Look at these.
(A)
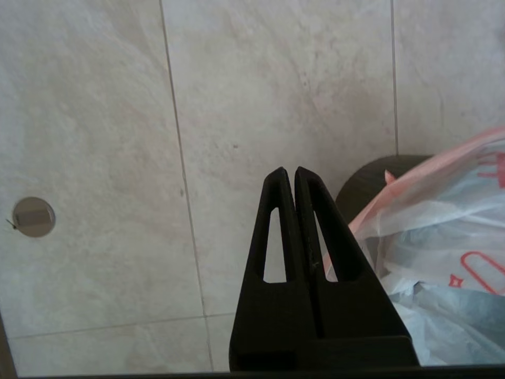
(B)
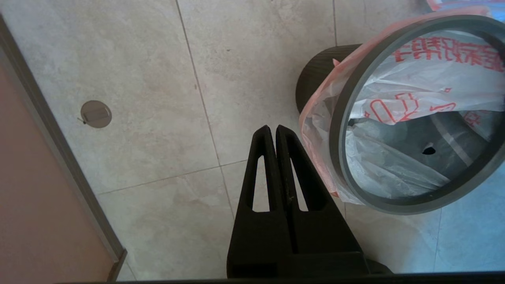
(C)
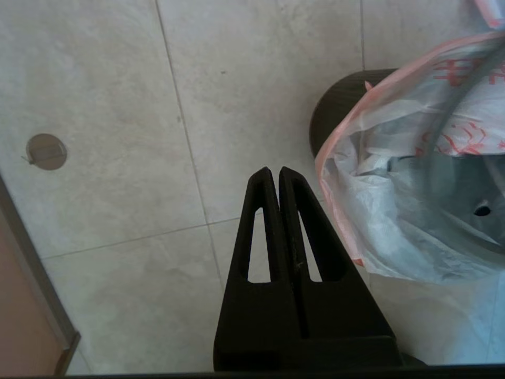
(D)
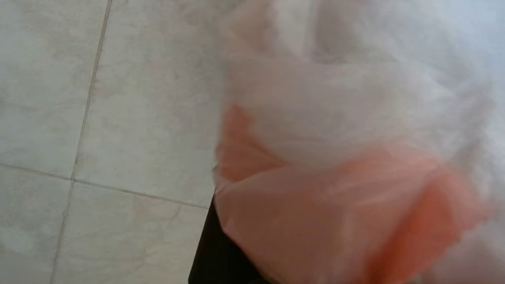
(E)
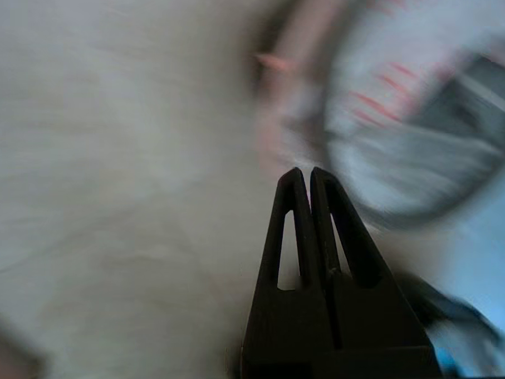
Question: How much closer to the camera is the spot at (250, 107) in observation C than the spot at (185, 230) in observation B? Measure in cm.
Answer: 11.3

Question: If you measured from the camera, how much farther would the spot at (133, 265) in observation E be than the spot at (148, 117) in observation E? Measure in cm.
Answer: 9.6

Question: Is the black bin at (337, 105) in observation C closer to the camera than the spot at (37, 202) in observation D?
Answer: No.

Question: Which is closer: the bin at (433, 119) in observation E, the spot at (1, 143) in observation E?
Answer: bin at (433, 119) in observation E

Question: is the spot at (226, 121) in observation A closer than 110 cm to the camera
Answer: Yes.

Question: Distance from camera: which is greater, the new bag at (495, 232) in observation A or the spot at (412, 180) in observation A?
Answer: spot at (412, 180) in observation A

